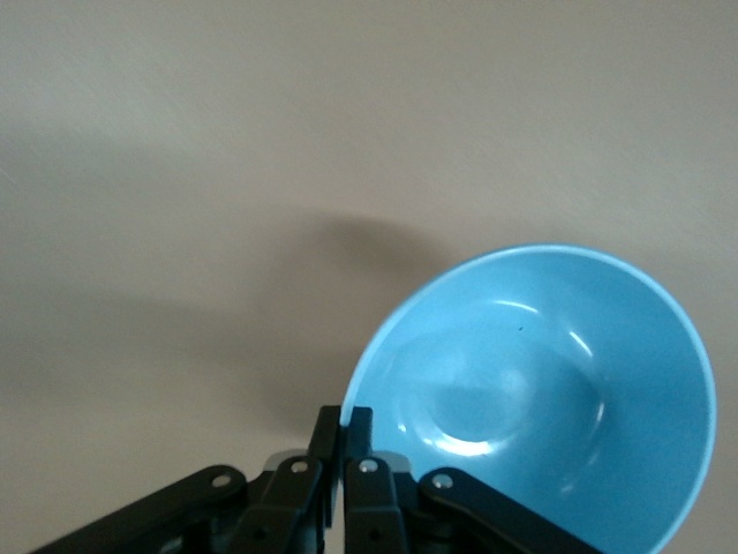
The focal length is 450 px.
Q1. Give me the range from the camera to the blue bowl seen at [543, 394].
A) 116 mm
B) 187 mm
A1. B) 187 mm

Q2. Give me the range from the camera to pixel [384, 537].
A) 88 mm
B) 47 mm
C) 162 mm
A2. A) 88 mm

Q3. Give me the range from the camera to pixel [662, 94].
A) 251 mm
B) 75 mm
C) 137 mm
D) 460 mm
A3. A) 251 mm

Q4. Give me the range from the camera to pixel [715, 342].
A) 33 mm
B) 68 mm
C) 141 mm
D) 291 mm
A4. D) 291 mm

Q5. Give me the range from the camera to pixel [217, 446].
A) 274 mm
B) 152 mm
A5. A) 274 mm

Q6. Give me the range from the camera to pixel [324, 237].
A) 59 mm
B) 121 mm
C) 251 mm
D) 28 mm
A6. C) 251 mm

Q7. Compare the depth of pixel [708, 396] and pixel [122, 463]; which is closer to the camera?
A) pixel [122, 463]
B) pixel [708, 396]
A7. B) pixel [708, 396]

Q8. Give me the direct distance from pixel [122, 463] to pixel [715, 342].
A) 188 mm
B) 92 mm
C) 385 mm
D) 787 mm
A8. C) 385 mm

